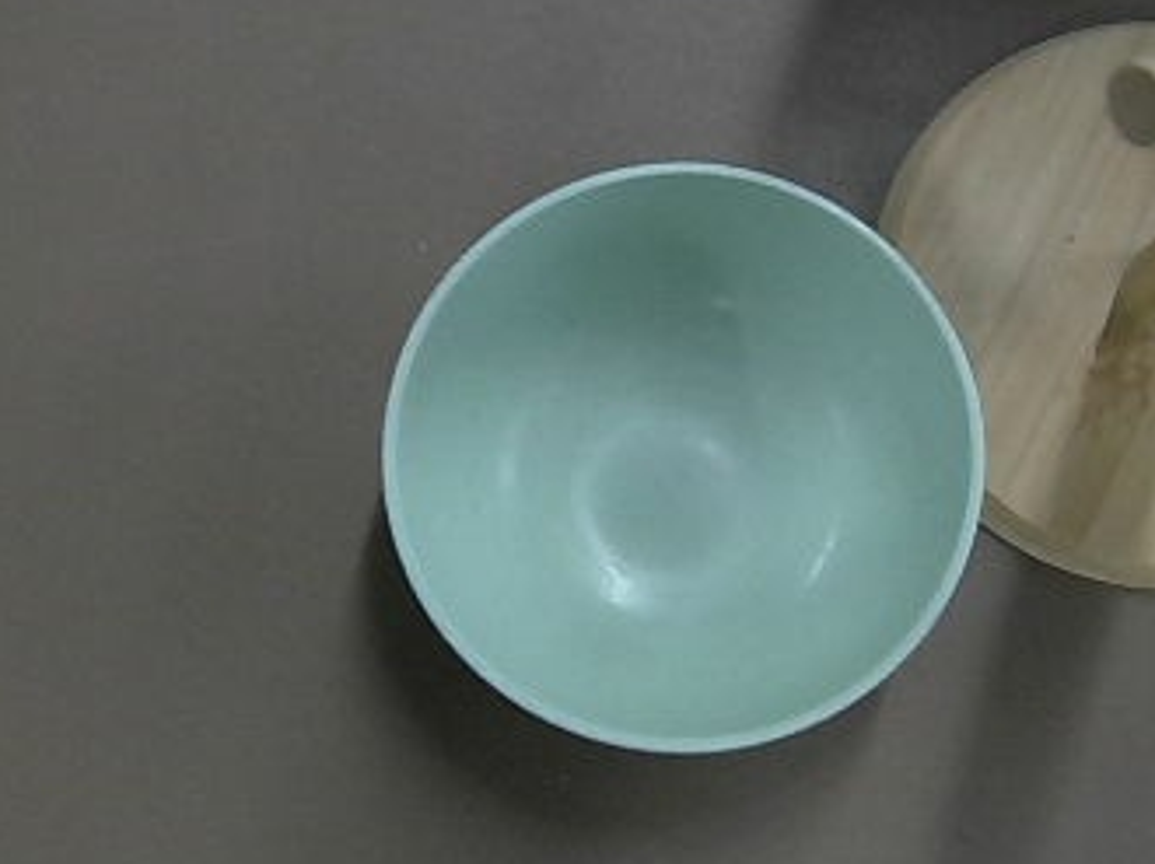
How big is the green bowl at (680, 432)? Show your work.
Physical size ≈ 13.4 cm
Edge pixels: (383, 458), (981, 458)
Size in the image = 981 - 383 = 598 px
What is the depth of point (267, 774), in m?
0.405
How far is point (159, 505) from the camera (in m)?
0.416
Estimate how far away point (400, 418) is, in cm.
36.3
